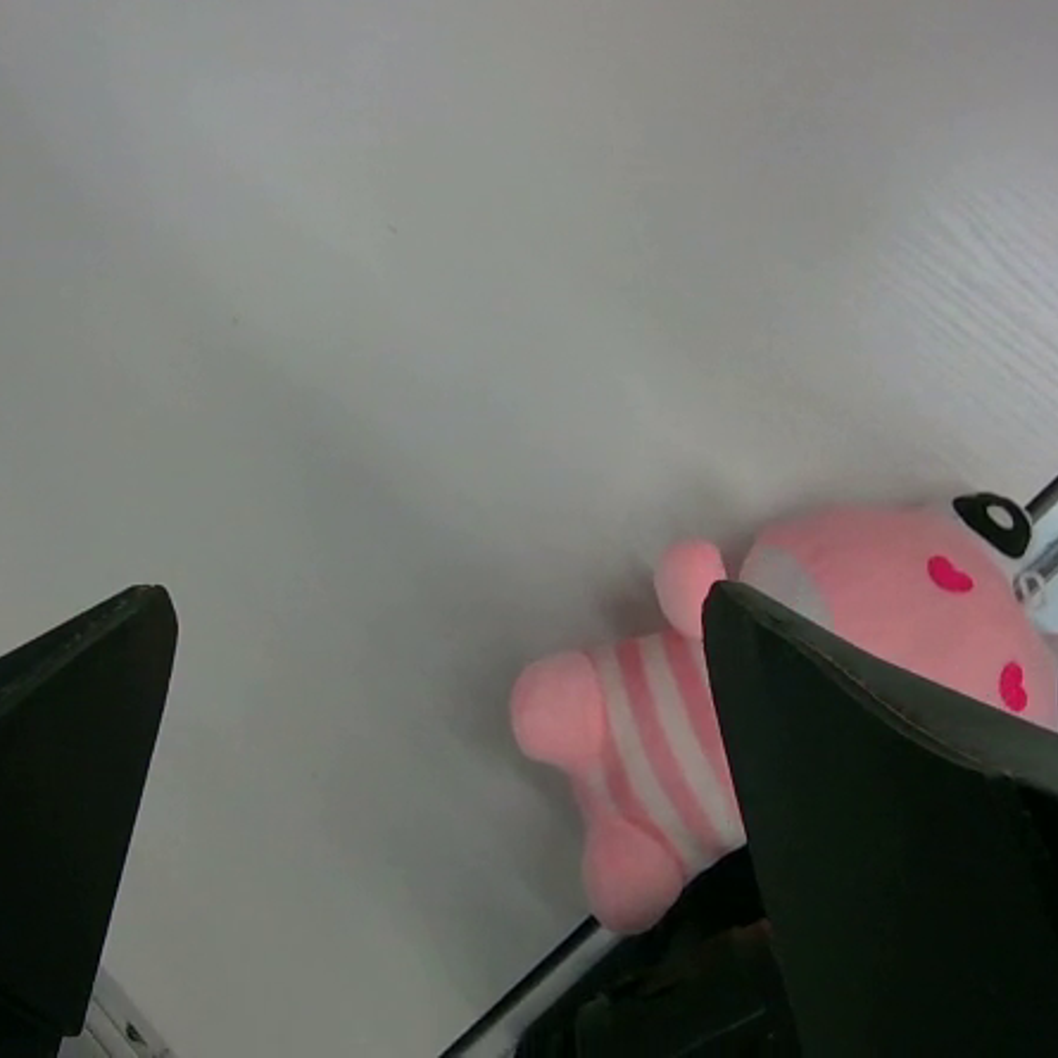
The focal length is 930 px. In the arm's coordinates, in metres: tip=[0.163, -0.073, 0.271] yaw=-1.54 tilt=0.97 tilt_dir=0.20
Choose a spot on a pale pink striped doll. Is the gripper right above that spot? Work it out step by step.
Pale pink striped doll: at (921, 583)
Going straight down, the gripper lands at: (587, 578)
Error right in the picture ≈ 0.115 m
Error up in the picture ≈ -0.001 m
Picture right, in the arm's axes = (cos(yaw), sin(yaw)) = (cos(-1.54), sin(-1.54)) = (0.031, -1.000)
Picture up, in the arm's axes = (-sin(yaw), cos(yaw)) = (1.000, 0.031)
Move = error right × picture right + error up × picture up = 0.115 × (0.031, -1.000) + (-0.001) × (1.000, 0.031) = (0.003, -0.115) m
New position = tip + move = (0.163, -0.073) + (0.003, -0.115) = (0.166, -0.188) m
Distance to move = √(0.003² + (-0.115)²) = 0.115 m
Lined up (within 0.02 m)? 0.115 ≥ 0.02, so no
